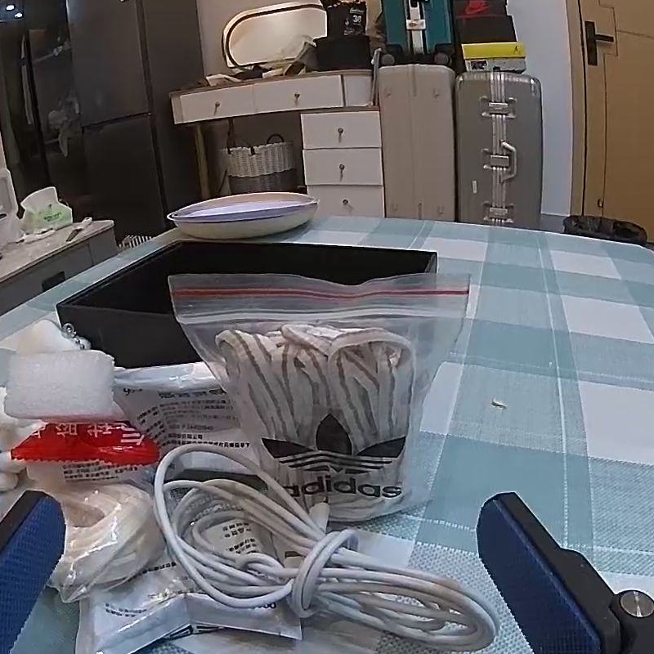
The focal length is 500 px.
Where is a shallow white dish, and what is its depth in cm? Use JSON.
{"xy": [240, 218], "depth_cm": 55.9}
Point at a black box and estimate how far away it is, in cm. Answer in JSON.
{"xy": [123, 314], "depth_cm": 22.9}
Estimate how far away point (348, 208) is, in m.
2.073
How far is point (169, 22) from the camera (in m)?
2.097
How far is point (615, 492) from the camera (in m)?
0.187
